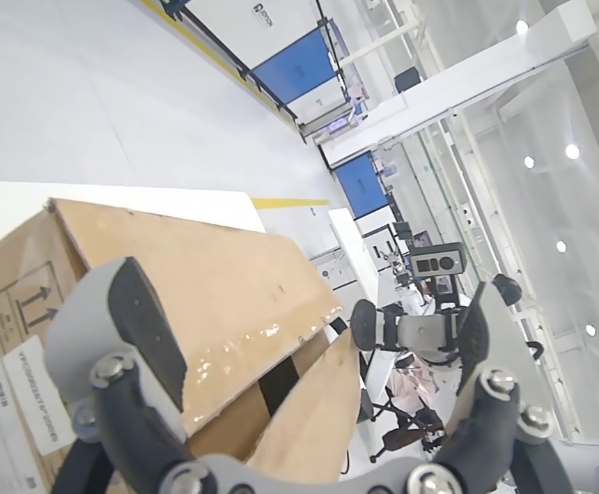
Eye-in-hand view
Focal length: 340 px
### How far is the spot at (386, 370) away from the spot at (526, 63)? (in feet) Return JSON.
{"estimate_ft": 16.7}

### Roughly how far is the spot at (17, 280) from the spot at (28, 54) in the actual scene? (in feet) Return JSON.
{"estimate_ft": 5.1}

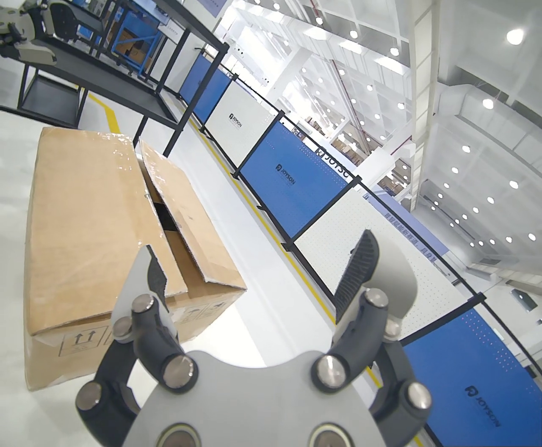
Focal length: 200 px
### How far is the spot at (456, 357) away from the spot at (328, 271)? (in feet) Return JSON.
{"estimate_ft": 4.2}

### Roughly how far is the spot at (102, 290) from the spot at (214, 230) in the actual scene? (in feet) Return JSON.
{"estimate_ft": 0.6}

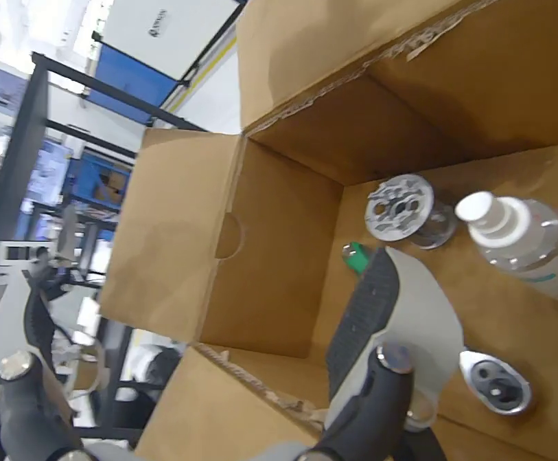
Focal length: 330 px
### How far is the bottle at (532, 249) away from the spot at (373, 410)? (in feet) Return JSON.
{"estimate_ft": 0.5}

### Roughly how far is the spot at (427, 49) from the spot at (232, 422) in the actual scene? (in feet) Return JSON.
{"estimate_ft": 0.9}

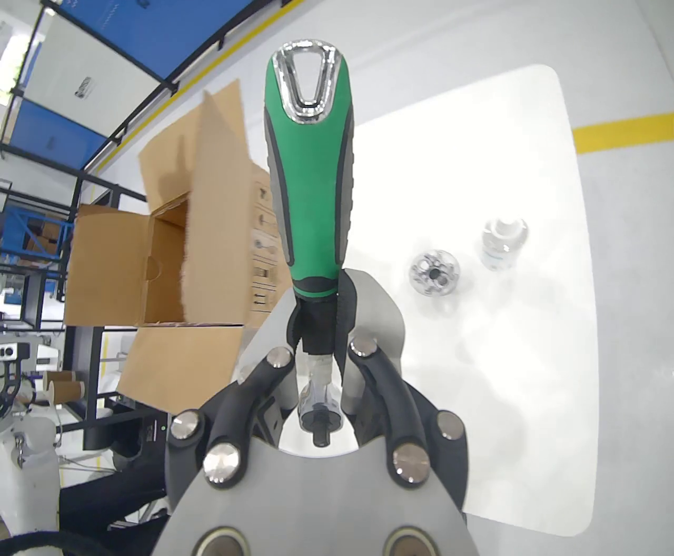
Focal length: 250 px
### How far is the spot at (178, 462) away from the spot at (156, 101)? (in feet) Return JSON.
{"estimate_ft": 11.8}

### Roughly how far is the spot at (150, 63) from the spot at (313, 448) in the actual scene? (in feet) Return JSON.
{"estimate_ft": 10.4}

